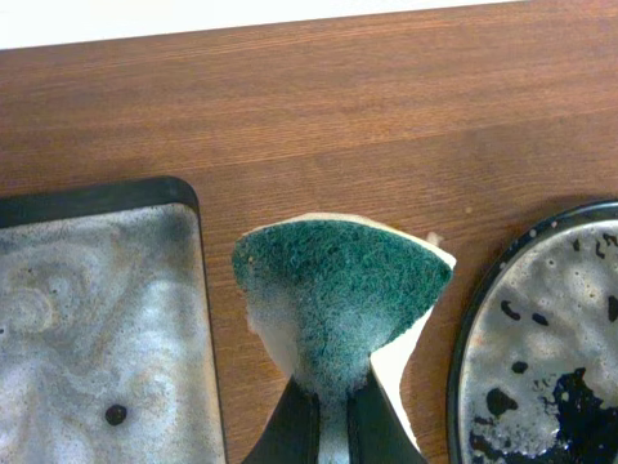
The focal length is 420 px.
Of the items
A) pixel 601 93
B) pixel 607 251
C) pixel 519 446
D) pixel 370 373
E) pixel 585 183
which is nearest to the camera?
pixel 370 373

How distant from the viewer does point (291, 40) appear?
404 mm

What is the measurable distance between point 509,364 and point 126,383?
10.92 inches

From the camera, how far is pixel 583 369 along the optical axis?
0.305 metres

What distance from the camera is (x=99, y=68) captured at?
1.271 feet

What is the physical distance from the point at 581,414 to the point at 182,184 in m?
0.339

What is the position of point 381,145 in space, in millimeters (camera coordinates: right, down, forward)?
(65, -78, 370)

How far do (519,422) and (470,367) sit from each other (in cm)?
5.1

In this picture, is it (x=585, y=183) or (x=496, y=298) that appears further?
(x=585, y=183)

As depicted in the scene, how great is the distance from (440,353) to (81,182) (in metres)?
0.317

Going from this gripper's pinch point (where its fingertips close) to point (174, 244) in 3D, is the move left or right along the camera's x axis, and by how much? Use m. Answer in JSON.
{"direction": "left", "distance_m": 0.108}

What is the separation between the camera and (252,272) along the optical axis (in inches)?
3.75

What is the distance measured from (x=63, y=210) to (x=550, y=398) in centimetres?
39.1

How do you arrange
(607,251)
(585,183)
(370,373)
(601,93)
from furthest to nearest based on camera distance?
(601,93) → (585,183) → (607,251) → (370,373)

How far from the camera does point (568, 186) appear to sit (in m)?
0.361

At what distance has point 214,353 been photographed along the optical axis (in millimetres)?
302

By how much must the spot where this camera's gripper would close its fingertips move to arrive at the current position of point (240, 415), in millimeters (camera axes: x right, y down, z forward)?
(-54, 95, 201)

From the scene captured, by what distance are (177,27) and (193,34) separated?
0.051ft

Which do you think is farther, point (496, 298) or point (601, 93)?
point (601, 93)

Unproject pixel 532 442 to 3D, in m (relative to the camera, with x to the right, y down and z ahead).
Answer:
(0.161, 0.152, 0.288)

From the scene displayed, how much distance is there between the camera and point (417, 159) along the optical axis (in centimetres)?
36.6

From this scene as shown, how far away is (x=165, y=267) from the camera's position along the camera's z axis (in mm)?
323

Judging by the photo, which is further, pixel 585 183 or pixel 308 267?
pixel 585 183

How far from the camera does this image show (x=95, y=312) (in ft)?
1.021

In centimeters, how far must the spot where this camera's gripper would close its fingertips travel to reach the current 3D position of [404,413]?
23.3

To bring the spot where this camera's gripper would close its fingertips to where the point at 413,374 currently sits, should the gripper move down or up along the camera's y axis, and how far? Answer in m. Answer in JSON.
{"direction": "down", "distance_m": 0.072}

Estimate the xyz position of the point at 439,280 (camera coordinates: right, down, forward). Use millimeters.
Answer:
(29, 11, 90)
